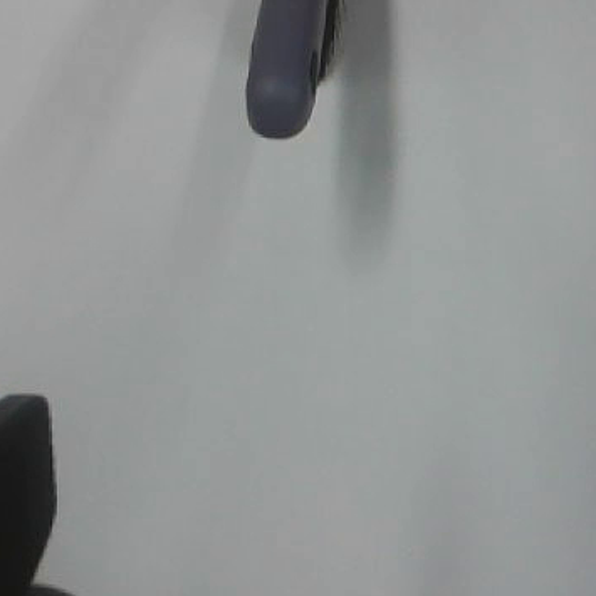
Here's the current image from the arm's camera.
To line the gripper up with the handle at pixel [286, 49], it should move 1.9 cm to the left and 2.1 cm up.
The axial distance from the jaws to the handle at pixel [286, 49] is 24.1 cm.
